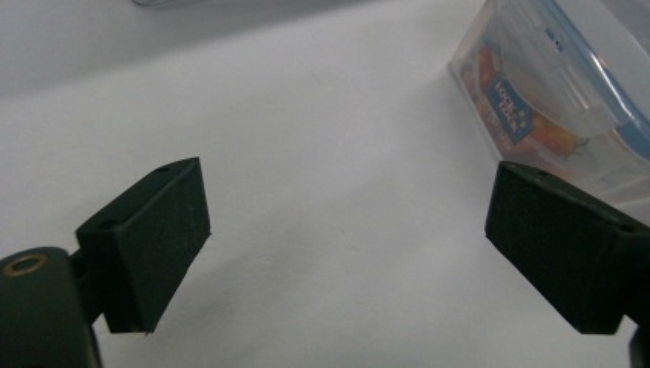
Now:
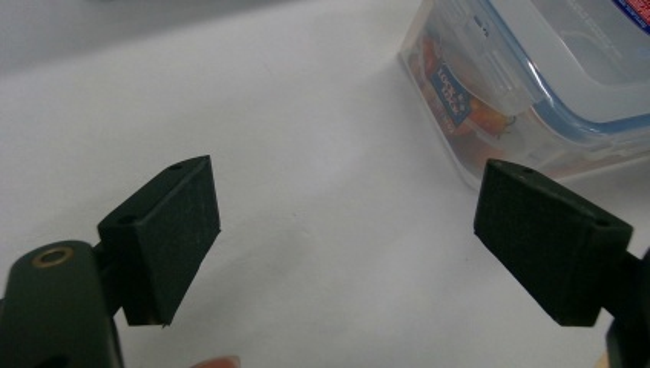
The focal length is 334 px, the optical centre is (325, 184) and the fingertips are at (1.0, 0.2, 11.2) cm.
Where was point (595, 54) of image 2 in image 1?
out of view
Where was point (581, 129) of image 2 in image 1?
out of view
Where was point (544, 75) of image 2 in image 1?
[630, 95]
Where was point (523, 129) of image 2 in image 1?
[598, 151]
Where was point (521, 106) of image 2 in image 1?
[600, 128]
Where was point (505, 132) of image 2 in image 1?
[574, 153]
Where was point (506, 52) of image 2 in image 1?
[584, 69]
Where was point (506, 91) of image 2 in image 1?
[582, 110]
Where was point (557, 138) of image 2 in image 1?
[640, 163]
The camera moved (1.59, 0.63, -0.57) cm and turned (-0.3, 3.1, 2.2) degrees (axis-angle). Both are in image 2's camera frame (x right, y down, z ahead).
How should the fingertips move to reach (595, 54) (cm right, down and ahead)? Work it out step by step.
In image 1: out of view, so can't triangulate
Estimated depth ≈ 14.1 cm
Right of the camera = (x - centre x) * depth / focal length = (595 - 325) * 14.1 / 334 = 11.4 cm
Down from the camera = (y - centre y) * depth / focal length = (54 - 184) * 14.1 / 334 = -5.5 cm
Offset = (right, down, depth) - fingertips = (11.4, -5.5, 14.1) - (1.0, 0.2, 11.2) = (10.4, -5.7, 2.9) cm
Between the fingers? no
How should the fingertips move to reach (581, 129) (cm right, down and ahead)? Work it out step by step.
In image 1: out of view, so can't triangulate
Estimated depth ≈ 12.8 cm
Right of the camera ≈ 10.0 cm
Down from the camera ≈ -2.1 cm
Offset = (right, down, depth) - fingertips = (10.0, -2.1, 12.8) - (1.0, 0.2, 11.2) = (9.0, -2.3, 1.6) cm
Between the fingers? no
